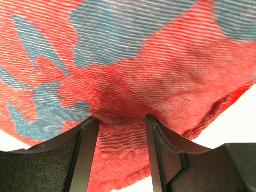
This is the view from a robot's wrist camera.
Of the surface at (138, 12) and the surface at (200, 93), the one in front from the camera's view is the surface at (138, 12).
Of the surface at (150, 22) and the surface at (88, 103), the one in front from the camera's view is the surface at (150, 22).
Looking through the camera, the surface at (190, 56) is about 3.7 in away.
